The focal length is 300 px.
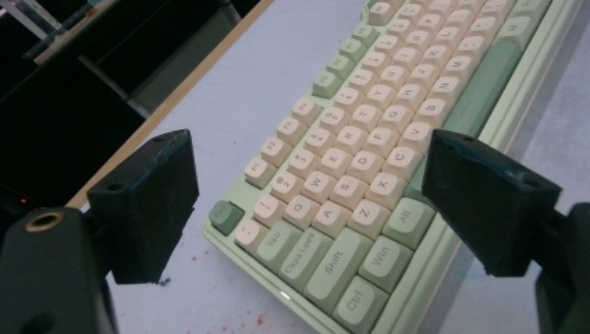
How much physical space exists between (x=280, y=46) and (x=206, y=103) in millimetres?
118

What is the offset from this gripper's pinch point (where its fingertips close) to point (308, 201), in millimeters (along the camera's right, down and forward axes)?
(3, 24, 69)

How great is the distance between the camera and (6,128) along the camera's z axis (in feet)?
4.367

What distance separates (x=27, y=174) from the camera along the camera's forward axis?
144.9 cm

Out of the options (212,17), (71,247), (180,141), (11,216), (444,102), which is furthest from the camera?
(212,17)

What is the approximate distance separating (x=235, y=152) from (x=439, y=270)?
0.207 m

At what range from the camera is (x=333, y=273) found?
14.6 centimetres

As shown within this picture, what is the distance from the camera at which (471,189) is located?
82 millimetres

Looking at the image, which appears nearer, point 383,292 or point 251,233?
point 383,292

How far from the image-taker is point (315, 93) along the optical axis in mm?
233

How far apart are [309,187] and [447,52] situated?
0.128 metres

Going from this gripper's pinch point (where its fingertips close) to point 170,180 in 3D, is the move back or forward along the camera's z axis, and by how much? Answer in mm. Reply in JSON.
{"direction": "back", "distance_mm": 23}

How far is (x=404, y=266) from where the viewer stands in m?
0.140

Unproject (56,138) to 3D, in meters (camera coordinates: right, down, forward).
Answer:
(-1.148, -0.140, 1.438)

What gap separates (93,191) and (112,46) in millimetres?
1652

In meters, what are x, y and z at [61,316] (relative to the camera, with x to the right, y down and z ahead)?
(-0.036, 0.023, 0.046)

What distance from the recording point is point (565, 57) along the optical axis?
18.8cm

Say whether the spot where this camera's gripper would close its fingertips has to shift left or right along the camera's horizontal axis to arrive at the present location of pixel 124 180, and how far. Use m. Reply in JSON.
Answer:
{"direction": "left", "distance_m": 0.045}

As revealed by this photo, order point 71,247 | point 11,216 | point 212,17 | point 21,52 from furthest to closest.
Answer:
1. point 212,17
2. point 11,216
3. point 21,52
4. point 71,247

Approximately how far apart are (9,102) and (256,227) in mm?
1081

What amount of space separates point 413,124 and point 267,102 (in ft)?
0.588

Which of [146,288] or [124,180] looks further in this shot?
[146,288]

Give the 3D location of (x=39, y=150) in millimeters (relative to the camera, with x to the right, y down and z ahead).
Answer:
(-1221, -79, 1430)

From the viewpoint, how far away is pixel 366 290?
5.32 inches

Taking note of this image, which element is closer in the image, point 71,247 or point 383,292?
point 71,247

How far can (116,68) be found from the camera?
1429mm

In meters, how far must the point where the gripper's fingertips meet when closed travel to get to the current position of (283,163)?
0.101
